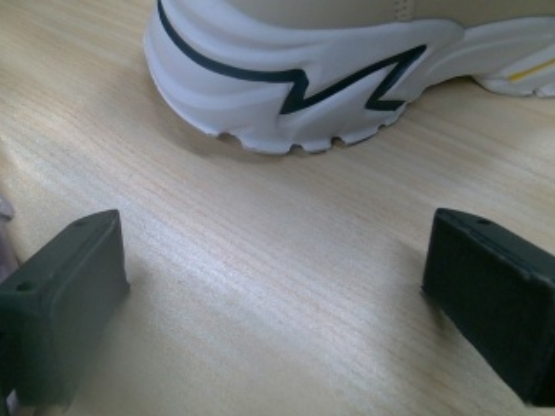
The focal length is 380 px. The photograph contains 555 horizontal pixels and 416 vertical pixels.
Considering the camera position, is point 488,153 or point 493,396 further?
point 488,153

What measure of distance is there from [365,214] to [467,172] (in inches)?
1.46

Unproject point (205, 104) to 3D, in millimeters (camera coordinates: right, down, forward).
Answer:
(-21, -30, 107)

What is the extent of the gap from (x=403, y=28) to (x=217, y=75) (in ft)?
0.163

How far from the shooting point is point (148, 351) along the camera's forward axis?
0.306 feet

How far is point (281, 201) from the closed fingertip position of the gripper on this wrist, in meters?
0.009

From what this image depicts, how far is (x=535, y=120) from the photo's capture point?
13.6 centimetres

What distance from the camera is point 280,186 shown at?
117 millimetres

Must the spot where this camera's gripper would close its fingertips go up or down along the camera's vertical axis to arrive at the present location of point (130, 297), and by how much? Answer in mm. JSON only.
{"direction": "down", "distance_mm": 18}

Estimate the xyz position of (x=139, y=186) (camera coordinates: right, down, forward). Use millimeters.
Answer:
(-43, -7, 114)

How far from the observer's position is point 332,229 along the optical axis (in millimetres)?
112

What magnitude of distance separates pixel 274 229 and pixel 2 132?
9.9cm

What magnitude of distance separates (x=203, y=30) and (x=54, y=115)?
0.220ft

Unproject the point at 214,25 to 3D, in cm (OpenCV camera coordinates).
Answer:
(-1.6, -4.6, 9.3)

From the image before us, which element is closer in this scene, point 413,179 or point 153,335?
point 153,335

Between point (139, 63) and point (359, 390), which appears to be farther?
point (139, 63)

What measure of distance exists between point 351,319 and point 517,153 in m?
0.080

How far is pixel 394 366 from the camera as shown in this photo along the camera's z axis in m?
0.096

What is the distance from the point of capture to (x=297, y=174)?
4.72 inches

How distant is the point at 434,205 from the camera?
0.118 metres

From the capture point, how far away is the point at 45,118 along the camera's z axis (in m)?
0.124

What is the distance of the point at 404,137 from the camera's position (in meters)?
0.129

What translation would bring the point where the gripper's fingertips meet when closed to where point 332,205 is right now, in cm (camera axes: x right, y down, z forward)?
(1.9, -0.7, 0.3)

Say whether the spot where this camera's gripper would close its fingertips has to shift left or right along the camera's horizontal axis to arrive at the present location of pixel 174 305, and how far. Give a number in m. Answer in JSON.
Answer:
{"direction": "left", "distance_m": 0.025}

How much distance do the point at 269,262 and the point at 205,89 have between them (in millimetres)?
52
